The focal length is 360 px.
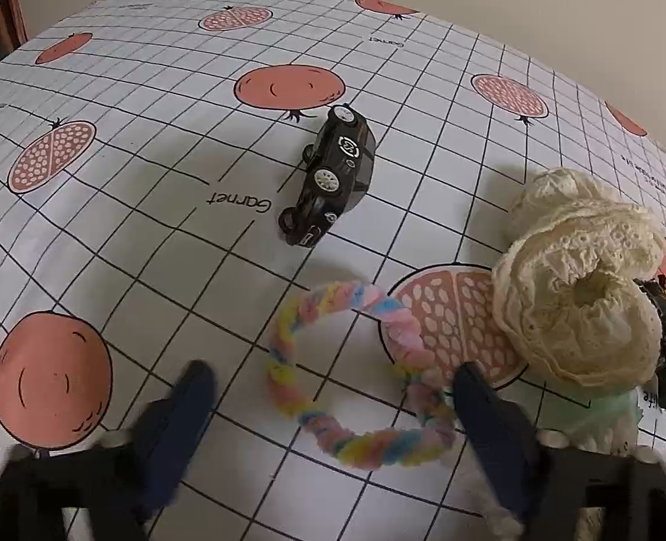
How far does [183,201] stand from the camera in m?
0.160

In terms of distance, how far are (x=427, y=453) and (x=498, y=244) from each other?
0.114m

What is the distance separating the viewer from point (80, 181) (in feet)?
0.532

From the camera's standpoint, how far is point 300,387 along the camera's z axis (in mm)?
124

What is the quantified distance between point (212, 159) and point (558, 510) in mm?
196

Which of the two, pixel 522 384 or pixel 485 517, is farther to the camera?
pixel 522 384

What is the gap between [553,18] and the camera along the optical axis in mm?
275

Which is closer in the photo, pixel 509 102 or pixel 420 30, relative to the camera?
pixel 509 102

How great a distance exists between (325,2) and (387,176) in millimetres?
271

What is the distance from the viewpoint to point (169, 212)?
156mm

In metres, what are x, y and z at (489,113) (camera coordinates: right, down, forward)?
(0.112, -0.112, 0.225)

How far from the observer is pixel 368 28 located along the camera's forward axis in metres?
0.277

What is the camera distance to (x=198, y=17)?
0.277 m

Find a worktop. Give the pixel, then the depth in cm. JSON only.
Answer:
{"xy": [143, 230], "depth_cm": 15.0}

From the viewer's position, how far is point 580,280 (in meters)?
0.124

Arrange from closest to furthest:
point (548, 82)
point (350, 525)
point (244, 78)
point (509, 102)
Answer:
1. point (350, 525)
2. point (244, 78)
3. point (509, 102)
4. point (548, 82)

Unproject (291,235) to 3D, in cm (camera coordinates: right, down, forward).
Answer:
(-1.7, -1.4, 14.4)

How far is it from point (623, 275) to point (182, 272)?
181 mm
